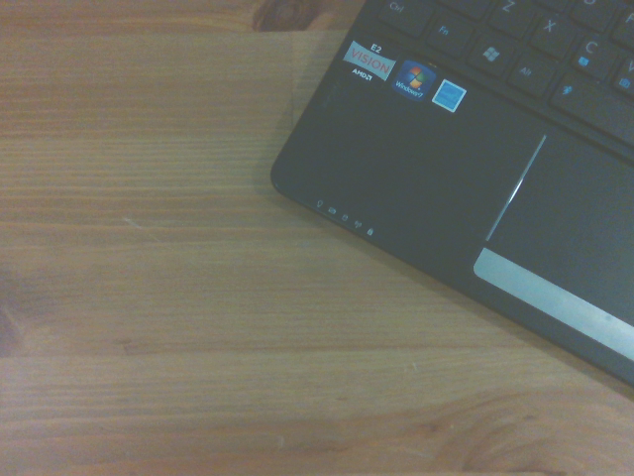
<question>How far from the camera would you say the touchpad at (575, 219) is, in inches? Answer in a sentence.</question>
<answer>Along the camera's viewing axis, the touchpad at (575, 219) is 9.6 inches out.</answer>
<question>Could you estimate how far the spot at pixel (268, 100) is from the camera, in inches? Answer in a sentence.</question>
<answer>The distance between the lens and the spot at pixel (268, 100) is 10.4 inches.</answer>
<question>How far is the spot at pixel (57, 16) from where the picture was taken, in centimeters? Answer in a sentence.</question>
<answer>The spot at pixel (57, 16) lies at roughly 27.3 centimeters from the camera.</answer>
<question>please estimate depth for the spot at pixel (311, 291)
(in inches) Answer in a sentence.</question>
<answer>The range from the camera to the spot at pixel (311, 291) is 9.8 inches.</answer>
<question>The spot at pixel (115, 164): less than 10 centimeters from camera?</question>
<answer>no</answer>
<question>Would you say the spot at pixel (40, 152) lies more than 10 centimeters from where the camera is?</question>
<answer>yes</answer>
